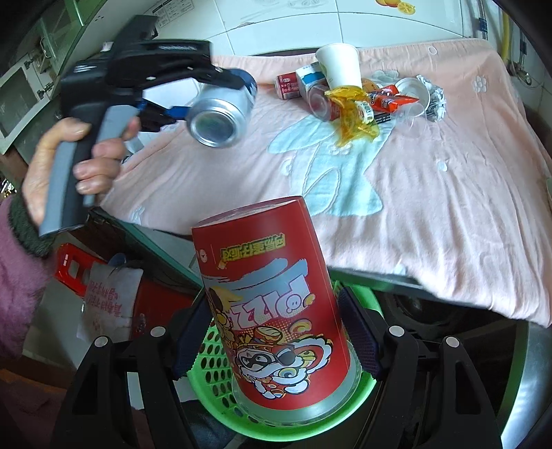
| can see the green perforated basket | True |
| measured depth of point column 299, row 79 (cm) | 31 |
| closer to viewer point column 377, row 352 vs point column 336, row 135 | point column 377, row 352 |
